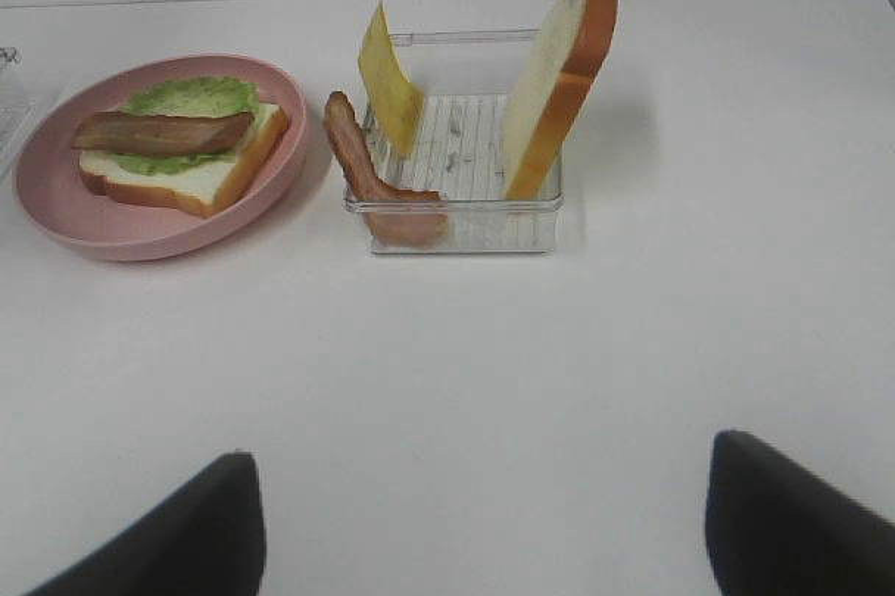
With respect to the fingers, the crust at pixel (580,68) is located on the right.
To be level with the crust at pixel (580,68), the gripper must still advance 13.0in.
